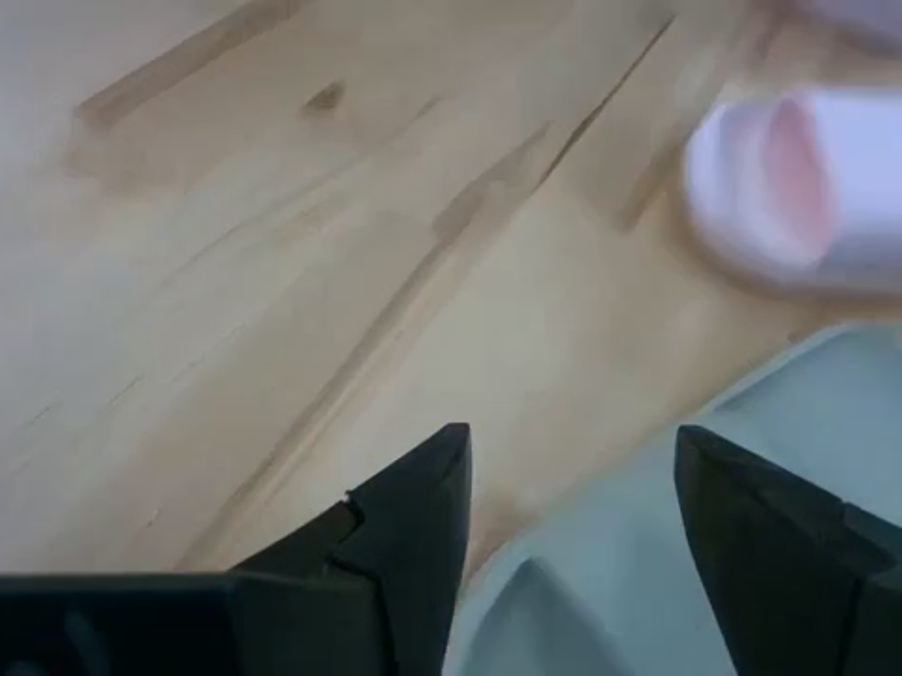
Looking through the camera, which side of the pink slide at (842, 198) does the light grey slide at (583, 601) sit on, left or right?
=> left
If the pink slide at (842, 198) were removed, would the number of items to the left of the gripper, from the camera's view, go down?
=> no
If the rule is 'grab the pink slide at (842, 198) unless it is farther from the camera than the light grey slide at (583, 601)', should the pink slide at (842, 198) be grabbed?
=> no
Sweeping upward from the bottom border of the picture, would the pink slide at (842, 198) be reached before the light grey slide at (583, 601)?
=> no
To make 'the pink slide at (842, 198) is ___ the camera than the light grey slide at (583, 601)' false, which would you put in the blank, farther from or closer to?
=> closer to
